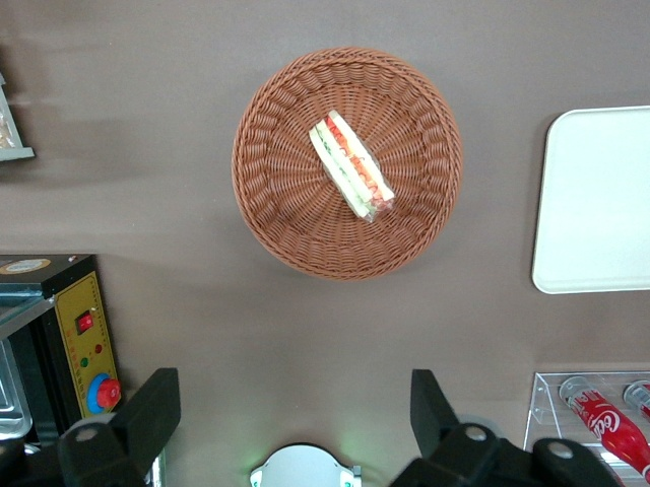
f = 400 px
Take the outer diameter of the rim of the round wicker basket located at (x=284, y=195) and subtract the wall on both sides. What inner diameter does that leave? 27 cm.
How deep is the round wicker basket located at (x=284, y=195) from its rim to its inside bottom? 4 cm.
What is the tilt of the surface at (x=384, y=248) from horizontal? 53°.
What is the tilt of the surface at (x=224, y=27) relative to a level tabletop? 0°.
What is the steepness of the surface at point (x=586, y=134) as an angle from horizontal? 0°.
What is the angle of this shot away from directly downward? 17°.
